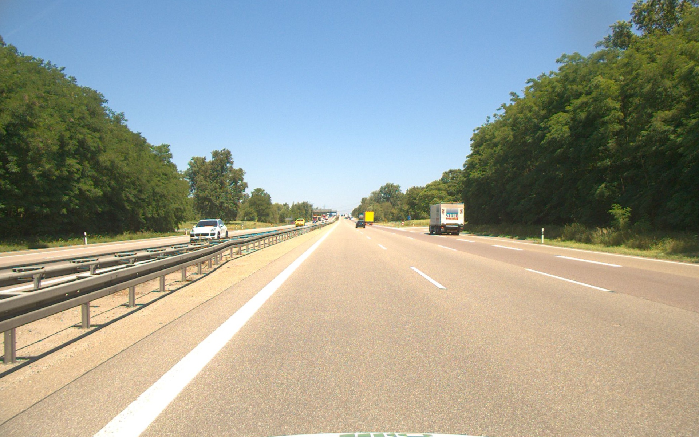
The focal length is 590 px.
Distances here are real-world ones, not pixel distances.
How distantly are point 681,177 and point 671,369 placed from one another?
33.7m

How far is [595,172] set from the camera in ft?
165

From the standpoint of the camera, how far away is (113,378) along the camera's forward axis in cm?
565

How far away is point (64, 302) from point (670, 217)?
37817 mm

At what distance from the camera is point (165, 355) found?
6627 millimetres

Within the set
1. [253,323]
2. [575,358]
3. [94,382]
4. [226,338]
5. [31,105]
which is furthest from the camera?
[31,105]

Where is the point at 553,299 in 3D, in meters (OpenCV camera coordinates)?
(3.96, 1.60, 11.73)

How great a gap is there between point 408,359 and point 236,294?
624 centimetres

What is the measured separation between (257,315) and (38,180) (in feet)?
149

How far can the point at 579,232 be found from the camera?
46.1 m

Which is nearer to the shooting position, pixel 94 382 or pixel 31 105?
pixel 94 382

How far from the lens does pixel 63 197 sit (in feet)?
175

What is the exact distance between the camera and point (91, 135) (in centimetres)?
5954

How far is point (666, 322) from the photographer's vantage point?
9105 millimetres

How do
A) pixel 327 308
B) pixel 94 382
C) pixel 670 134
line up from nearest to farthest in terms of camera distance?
pixel 94 382, pixel 327 308, pixel 670 134

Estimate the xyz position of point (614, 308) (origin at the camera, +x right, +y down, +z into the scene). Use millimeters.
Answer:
(4602, 1588, 10443)

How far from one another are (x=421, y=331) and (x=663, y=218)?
122 ft

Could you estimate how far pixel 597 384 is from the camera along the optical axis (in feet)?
18.0

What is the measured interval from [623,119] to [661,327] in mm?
44020

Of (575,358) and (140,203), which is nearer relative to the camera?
(575,358)

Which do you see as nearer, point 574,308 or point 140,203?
point 574,308

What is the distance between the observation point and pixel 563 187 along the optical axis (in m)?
56.2

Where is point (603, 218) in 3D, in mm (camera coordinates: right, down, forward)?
(21357, 290, 50488)
